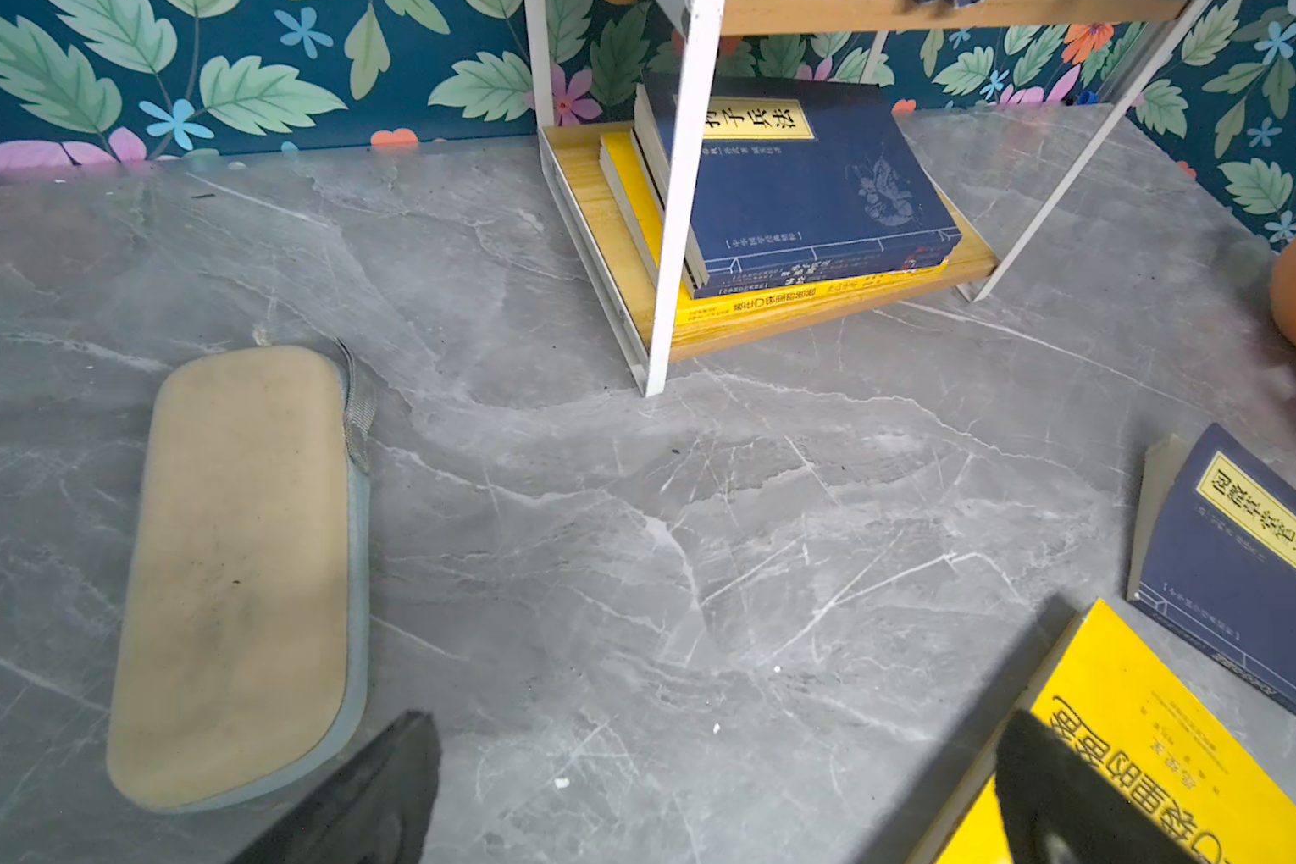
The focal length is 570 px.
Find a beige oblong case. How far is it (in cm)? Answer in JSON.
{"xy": [241, 673], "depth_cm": 20.0}
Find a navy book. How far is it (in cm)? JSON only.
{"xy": [1253, 574], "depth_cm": 35.9}
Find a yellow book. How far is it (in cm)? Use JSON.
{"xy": [1105, 691], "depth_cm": 29.2}
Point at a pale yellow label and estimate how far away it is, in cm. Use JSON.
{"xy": [1230, 490], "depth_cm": 37.1}
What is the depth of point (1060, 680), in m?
0.286
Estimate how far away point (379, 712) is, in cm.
24.0
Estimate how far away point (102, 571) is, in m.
0.245
